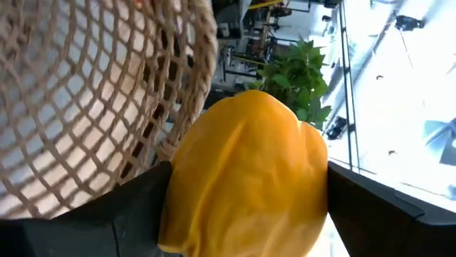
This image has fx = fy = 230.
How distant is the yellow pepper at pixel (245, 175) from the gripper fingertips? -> Distance from the fingertips to the yellow pepper at pixel (245, 175): 26 millimeters.
